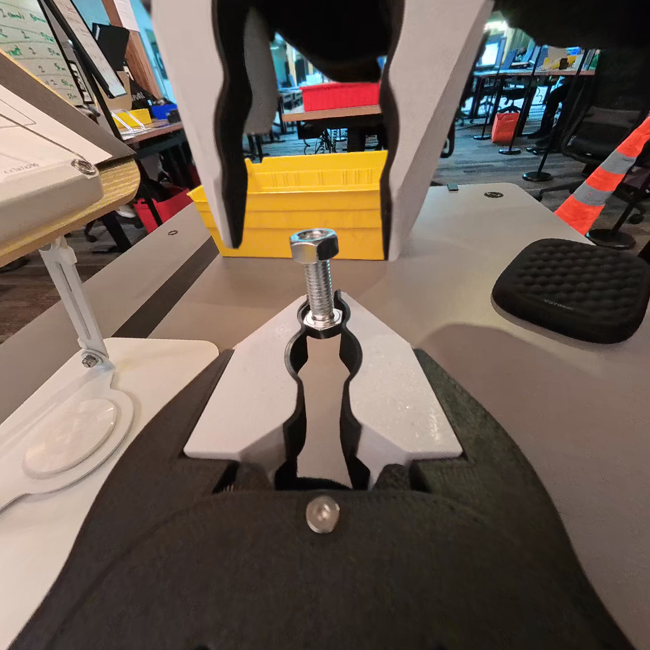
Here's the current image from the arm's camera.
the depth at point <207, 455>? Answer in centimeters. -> 6.3 centimeters.
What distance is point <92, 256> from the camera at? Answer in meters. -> 2.198 meters.
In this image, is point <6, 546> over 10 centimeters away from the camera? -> Yes.
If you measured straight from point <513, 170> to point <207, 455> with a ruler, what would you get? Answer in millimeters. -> 3795 millimeters.
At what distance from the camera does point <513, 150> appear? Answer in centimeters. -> 345.0 centimeters.
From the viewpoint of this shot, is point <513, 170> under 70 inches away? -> No.
